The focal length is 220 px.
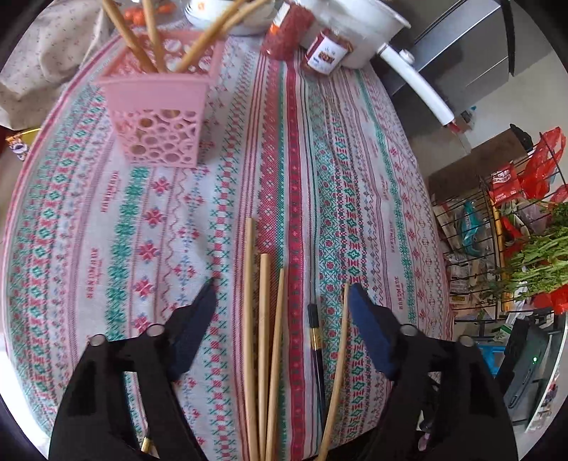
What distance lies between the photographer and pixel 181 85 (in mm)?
96

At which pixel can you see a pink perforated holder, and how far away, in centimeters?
(156, 117), 11.6 centimeters

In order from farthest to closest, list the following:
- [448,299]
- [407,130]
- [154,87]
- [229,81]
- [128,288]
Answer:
[407,130]
[448,299]
[229,81]
[128,288]
[154,87]

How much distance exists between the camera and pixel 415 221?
295 mm

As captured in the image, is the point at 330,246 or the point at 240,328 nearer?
the point at 240,328

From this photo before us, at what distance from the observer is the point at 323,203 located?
0.762 ft

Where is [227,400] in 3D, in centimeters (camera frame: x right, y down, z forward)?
(-4.6, 13.9, 13.5)

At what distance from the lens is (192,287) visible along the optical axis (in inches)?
6.24

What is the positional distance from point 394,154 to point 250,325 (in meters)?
0.343

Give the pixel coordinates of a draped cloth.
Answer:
(43, 53)

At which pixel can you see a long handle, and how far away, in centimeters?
[412,75], 29.8 centimeters

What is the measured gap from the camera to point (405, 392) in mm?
45

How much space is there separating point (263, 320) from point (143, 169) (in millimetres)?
171

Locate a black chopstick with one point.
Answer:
(316,340)

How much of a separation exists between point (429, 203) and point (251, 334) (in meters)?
0.355

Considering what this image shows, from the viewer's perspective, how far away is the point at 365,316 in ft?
0.308

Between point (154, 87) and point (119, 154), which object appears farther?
point (119, 154)

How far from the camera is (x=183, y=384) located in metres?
0.128

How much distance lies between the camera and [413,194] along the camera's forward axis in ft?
1.026

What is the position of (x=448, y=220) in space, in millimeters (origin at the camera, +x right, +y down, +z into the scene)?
(392, -27, 411)

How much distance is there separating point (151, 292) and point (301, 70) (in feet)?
1.265
